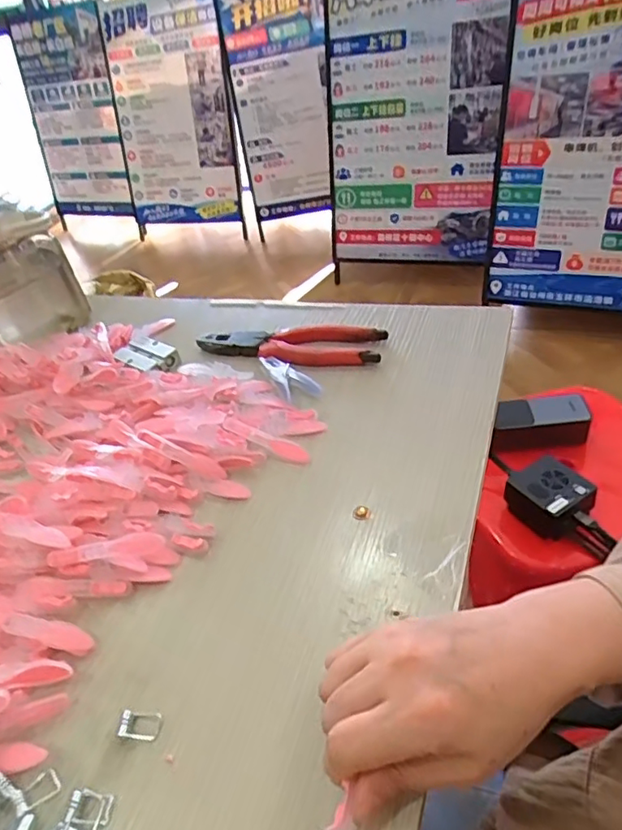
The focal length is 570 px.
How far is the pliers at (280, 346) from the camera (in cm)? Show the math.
Opposite edges: (196, 341), (384, 341)
Actual size parallel to the image plane ≈ 18.2 cm
Size in the image = 384 − 196 = 188 px
Depth = focal length × actual size / size in the image = 570 × 18.2 / 188 = 55.2 cm
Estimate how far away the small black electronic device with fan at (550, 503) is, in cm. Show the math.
Opposite edges: (506, 479), (574, 526)
Actual size parallel to the image plane ≈ 9.6 cm
Size in the image = √((574 − 506)² + (526 − 479)²) = 83 px
Depth = focal length × actual size / size in the image = 570 × 9.6 / 83 = 65.9 cm
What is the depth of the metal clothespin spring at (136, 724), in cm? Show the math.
Opposite edges: (117, 725), (162, 725)
Actual size parallel to the image plane ≈ 2.5 cm
Size in the image = 162 − 117 = 45 px
Depth = focal length × actual size / size in the image = 570 × 2.5 / 45 = 31.7 cm
